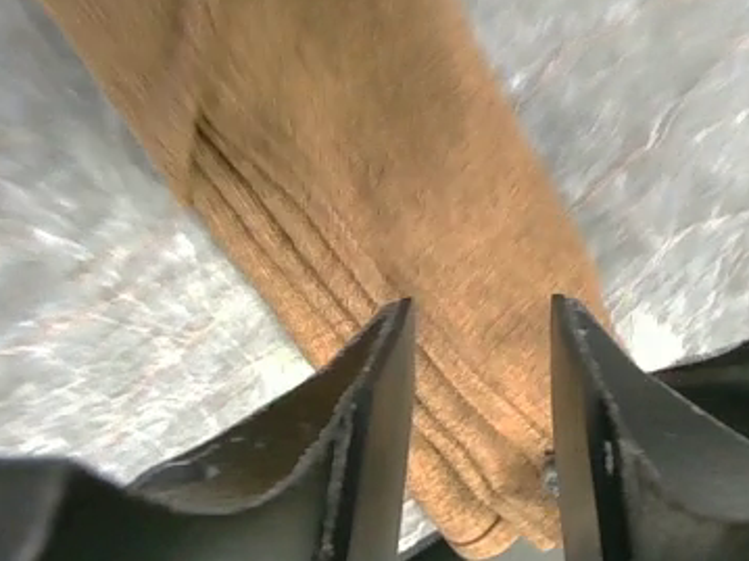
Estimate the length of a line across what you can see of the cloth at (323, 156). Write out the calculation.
Real span ≈ 8.1 cm
Edges: (217, 239), (472, 41)
Apparent span = √((472 - 217)² + (239 - 41)²) = 323 px
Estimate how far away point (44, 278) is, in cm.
18.2
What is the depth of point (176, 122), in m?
0.179
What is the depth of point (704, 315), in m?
0.339
